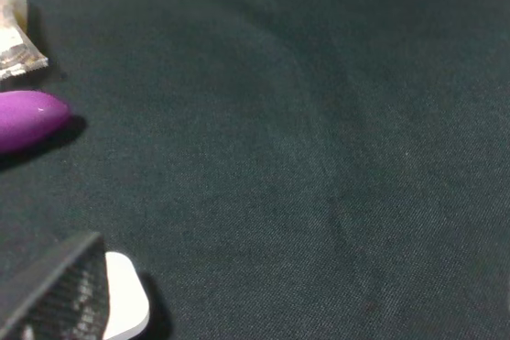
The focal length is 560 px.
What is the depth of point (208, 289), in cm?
39.8
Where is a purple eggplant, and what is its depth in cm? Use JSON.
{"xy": [31, 115], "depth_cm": 46.5}
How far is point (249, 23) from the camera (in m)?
0.61
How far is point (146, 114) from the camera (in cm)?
51.0
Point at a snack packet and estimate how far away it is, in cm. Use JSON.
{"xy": [21, 57], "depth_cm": 52.4}
